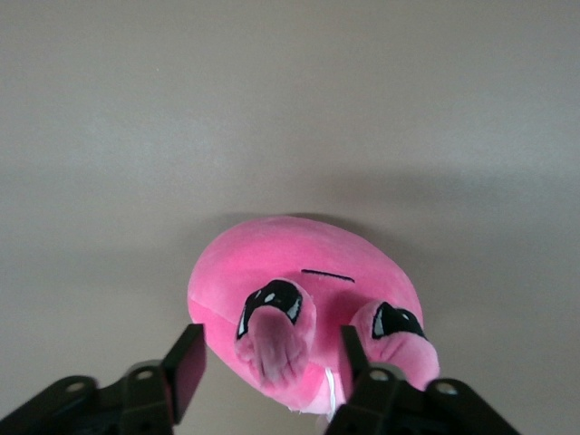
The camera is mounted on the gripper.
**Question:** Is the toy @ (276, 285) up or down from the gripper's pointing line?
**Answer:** up

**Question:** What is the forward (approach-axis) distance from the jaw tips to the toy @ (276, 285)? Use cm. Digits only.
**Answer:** 3.7

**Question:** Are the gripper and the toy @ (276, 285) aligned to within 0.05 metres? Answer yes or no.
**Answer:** yes

